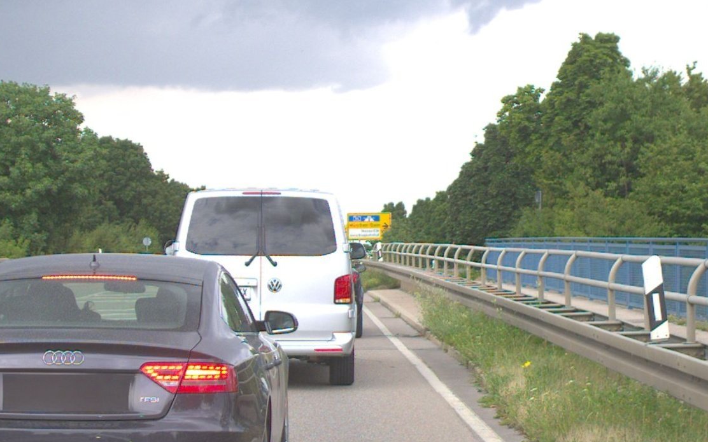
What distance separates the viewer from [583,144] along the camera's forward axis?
6573 centimetres

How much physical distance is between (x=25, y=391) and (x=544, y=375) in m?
9.07

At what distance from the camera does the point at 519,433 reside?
55.1ft

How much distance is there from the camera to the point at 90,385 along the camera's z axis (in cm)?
992

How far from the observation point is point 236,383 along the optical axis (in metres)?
10.1

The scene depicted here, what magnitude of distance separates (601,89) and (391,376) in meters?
43.7

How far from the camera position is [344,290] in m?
20.9

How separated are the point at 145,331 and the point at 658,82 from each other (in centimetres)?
6552

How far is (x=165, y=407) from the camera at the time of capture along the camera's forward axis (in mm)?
9955

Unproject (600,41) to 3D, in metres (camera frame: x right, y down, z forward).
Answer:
(7.50, -5.44, 66.88)

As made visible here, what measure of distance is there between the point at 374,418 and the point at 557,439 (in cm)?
305

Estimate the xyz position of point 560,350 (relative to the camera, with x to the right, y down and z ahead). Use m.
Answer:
(2.13, 1.33, 22.58)

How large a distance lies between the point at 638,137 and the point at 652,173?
1.46 metres

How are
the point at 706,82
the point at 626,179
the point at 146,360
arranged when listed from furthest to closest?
the point at 706,82 > the point at 626,179 > the point at 146,360

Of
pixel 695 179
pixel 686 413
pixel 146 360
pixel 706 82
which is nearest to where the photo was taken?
pixel 146 360

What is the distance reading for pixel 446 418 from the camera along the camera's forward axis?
710 inches

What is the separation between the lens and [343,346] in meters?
20.8

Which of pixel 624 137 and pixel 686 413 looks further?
pixel 624 137

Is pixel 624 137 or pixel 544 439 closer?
pixel 544 439

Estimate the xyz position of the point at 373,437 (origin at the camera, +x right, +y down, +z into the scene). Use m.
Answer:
(0.15, 1.62, 16.38)

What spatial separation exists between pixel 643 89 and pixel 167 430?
180 feet

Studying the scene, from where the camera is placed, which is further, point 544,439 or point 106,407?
point 544,439

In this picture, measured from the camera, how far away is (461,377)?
23165 millimetres
